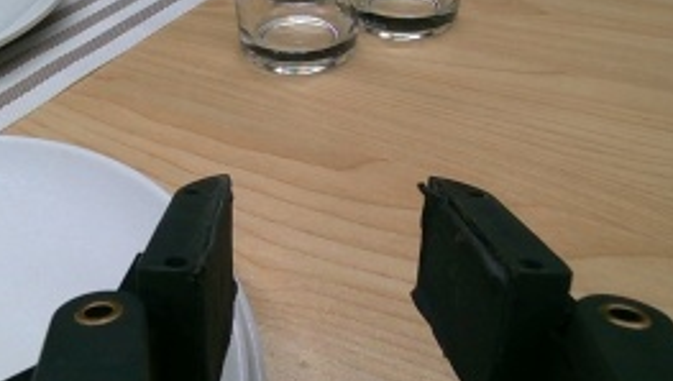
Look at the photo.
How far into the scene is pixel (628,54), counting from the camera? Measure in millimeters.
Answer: The distance from the camera to pixel (628,54) is 277 mm.
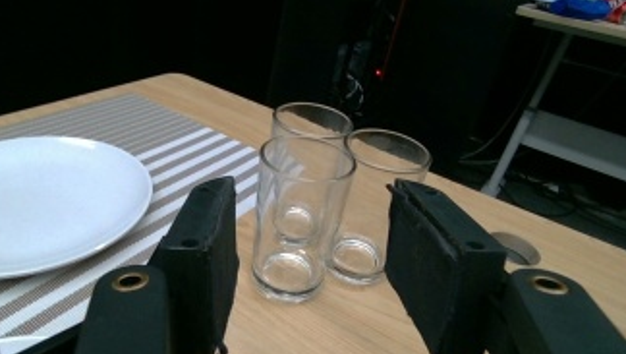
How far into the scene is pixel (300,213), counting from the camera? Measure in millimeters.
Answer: The distance from the camera to pixel (300,213) is 264 mm.
